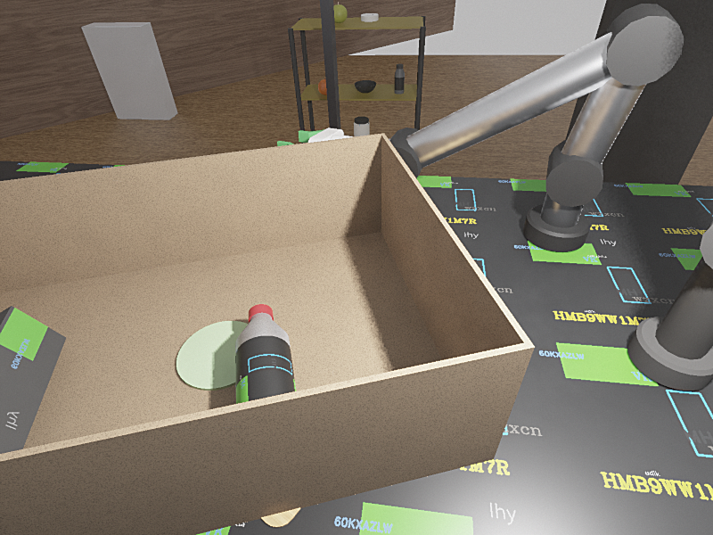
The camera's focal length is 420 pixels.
The coaster at (210,357) has a depth from the camera of 51.3 cm.
Checking the point at (446,423) against the point at (690,373), the one with less depth is the point at (446,423).
When the point at (551,382) and the point at (487,237) are compared by camera distance, the farther is the point at (487,237).
Seen from the camera, the point at (631,308) lies at a depth of 56.0 cm.
The direct distance between the coaster at (210,357) and the point at (114,273) works out to 25.2 cm.
